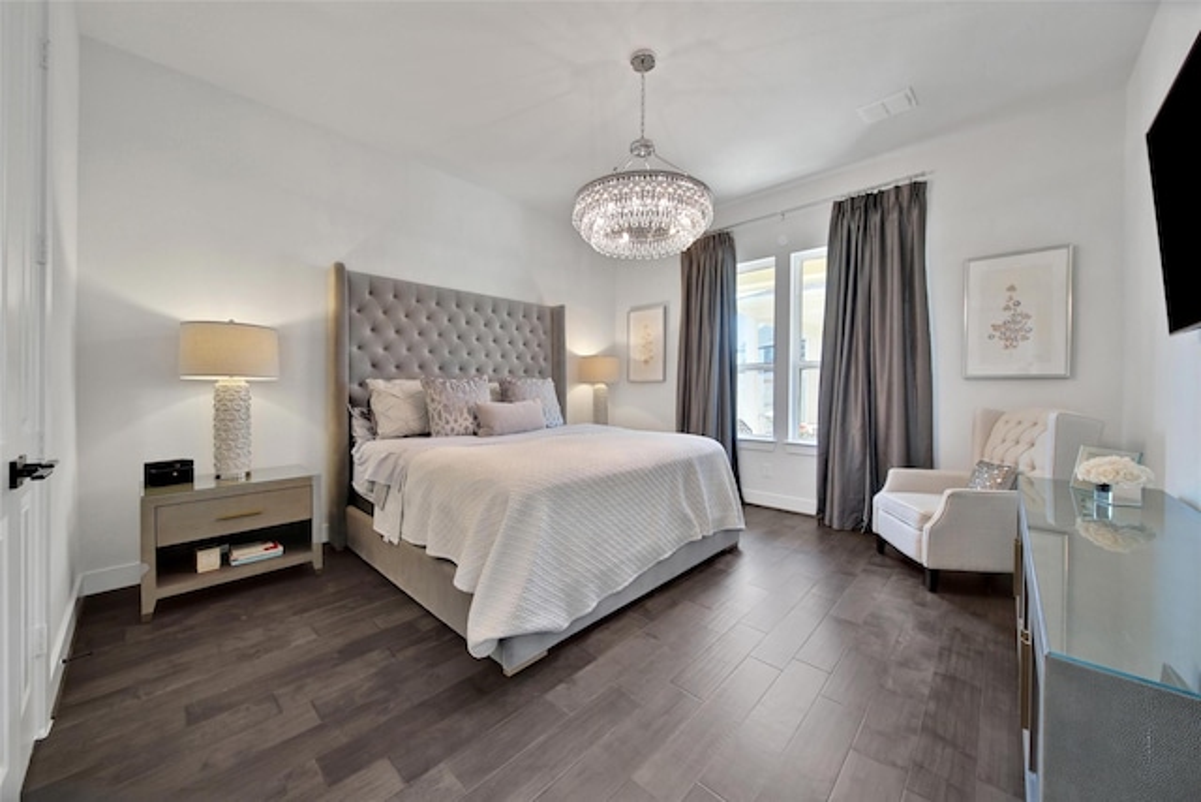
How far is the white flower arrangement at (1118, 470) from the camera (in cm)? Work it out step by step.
Opposite edges: (1075, 471), (1152, 471)
True size: about 29.1 cm
Apparent size = 1152 - 1075 = 77 px
Focal length: about 440 px
Depth = focal length * true size / apparent size = 440 * 29.1 / 77 = 166.3 cm
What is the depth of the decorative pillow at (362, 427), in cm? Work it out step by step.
Opposite edges: (356, 406), (362, 444)
True size: about 26.2 cm
Apparent size = sqrt((362 - 356)^2 + (444 - 406)^2) = 38 px
Depth = focal length * true size / apparent size = 440 * 26.2 / 38 = 303.4 cm
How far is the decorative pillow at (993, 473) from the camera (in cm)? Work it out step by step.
Opposite edges: (971, 473), (1016, 481)
True size: about 26.8 cm
Apparent size = sqrt((1016 - 971)^2 + (481 - 473)^2) = 46 px
Depth = focal length * true size / apparent size = 440 * 26.8 / 46 = 256.3 cm
